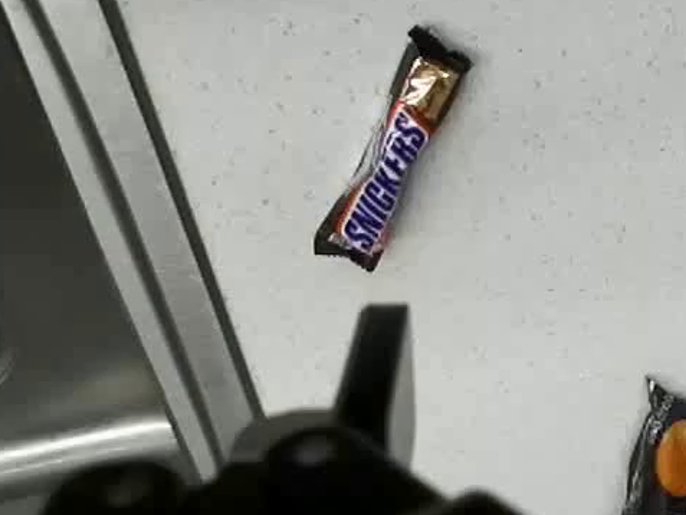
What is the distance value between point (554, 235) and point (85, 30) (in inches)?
10.13

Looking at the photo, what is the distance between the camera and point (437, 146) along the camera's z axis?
535 millimetres

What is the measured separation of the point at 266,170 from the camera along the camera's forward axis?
54.2 centimetres

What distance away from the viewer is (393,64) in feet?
1.682

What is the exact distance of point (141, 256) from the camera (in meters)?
0.568

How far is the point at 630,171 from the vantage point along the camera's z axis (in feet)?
1.787

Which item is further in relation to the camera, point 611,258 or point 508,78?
point 611,258

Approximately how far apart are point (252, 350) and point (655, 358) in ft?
0.770

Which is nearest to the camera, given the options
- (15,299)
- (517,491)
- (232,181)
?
(232,181)

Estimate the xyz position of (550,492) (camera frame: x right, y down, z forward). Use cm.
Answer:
(13.2, 15.0, 66.2)

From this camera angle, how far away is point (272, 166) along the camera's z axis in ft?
1.773

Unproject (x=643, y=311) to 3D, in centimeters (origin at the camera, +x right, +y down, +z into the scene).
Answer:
(17.4, 3.2, 59.2)

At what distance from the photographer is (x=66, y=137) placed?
0.534m

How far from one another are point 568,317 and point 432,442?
11.7 centimetres

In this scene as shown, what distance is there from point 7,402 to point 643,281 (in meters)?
0.454

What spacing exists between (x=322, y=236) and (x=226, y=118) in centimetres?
7.7

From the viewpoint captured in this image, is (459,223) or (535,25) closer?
(535,25)

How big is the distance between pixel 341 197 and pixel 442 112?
0.231ft

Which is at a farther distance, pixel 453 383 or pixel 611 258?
pixel 453 383

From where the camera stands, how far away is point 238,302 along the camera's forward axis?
1.913ft

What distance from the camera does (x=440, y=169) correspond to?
0.542 metres

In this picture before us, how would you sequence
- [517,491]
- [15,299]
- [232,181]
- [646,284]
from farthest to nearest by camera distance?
[15,299] > [517,491] > [646,284] > [232,181]

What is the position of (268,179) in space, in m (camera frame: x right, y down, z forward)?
(-0.037, -0.040, 0.544)
